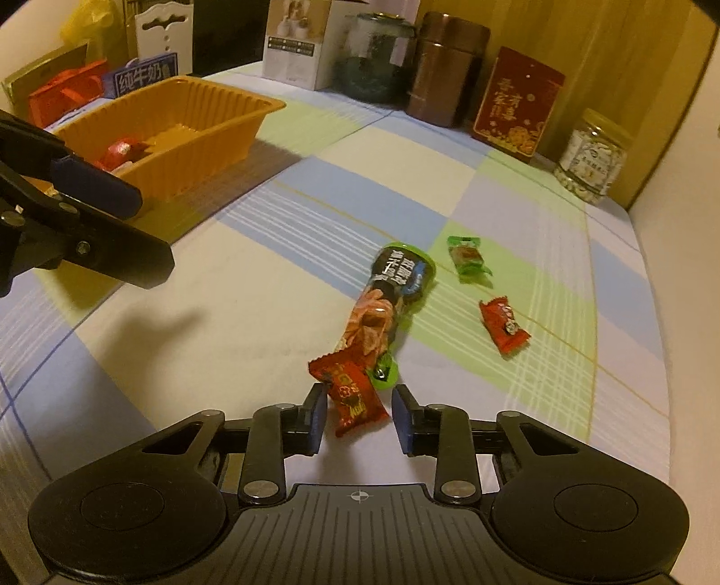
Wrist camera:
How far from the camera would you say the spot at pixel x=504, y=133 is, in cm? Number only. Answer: 43.9
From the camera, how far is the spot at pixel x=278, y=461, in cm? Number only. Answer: 6.6
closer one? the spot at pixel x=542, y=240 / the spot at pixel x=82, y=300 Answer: spot at pixel x=82, y=300
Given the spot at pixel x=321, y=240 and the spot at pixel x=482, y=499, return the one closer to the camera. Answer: spot at pixel x=482, y=499
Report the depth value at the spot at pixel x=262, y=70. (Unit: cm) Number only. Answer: 50.6
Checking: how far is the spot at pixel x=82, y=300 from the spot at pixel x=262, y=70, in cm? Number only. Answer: 56.0
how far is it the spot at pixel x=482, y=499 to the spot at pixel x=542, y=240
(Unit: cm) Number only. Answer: 33.8
